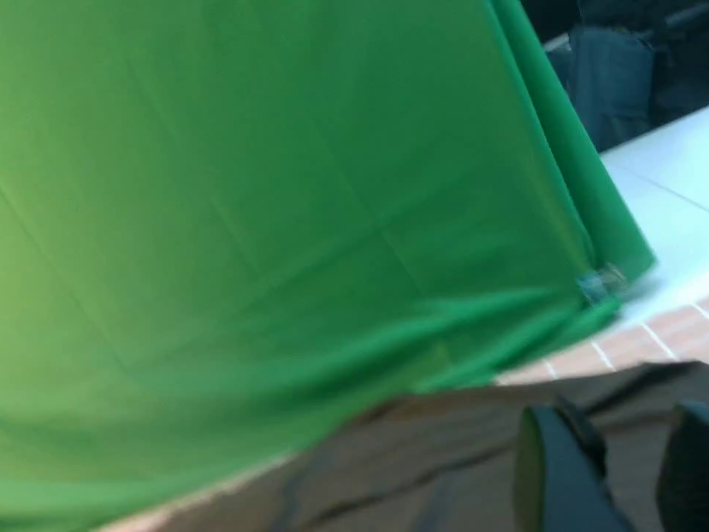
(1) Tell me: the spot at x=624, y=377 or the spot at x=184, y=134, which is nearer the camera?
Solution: That would be the spot at x=624, y=377.
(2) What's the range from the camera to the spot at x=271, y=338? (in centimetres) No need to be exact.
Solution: Depth: 72 centimeters.
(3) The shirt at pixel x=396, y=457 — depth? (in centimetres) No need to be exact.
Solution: Roughly 64 centimeters.
